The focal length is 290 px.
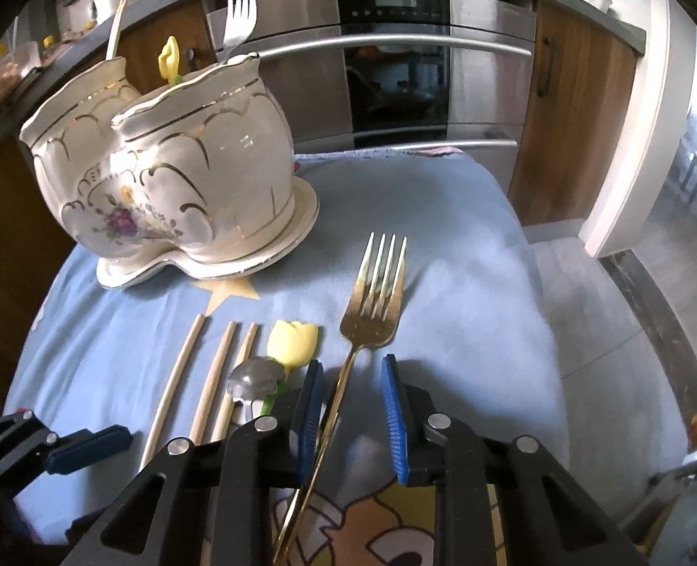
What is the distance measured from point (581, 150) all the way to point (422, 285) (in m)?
0.812

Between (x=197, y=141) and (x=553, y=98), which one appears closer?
(x=197, y=141)

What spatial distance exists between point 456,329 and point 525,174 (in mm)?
686

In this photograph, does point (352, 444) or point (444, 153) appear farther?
point (444, 153)

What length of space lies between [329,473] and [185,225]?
0.415ft

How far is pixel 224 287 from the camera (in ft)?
0.555

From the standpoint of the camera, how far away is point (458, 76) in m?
0.413

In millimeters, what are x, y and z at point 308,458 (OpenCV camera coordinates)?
(-11, 48, 70)

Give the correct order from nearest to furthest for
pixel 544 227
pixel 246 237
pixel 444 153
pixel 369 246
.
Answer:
pixel 246 237 < pixel 369 246 < pixel 444 153 < pixel 544 227

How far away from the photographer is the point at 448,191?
0.198 m

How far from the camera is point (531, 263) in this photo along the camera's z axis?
0.156 m

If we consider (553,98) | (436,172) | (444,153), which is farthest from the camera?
(553,98)

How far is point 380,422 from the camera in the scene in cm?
11.1

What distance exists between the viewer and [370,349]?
133 millimetres

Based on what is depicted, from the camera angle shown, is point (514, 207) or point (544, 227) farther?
point (544, 227)

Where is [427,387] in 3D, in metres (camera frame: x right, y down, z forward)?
(0.034, 0.045, 0.118)

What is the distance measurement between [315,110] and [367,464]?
51.0cm

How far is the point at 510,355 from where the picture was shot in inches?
4.74

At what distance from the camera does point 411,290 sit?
0.151 metres

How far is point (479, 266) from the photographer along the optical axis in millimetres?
154

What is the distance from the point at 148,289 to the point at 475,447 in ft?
0.702

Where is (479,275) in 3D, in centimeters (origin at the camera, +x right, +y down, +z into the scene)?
(7.2, -0.5, 15.1)

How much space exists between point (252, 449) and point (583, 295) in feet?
3.227
